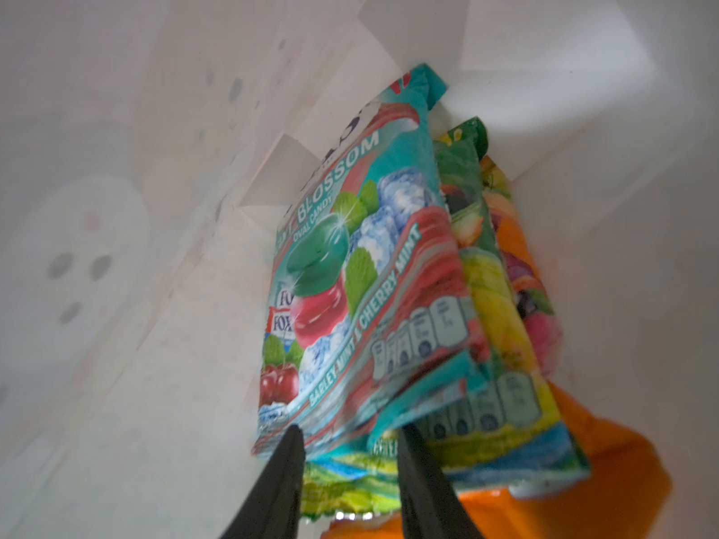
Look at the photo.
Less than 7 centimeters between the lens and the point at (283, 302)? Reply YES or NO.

NO

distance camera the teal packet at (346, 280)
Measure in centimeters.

Approximately 11.6 centimeters

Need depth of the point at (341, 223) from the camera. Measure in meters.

Approximately 0.122 meters

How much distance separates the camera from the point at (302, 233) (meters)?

Approximately 0.148 meters

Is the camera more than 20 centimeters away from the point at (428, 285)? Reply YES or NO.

NO

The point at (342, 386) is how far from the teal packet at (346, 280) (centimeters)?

Approximately 3.6 centimeters

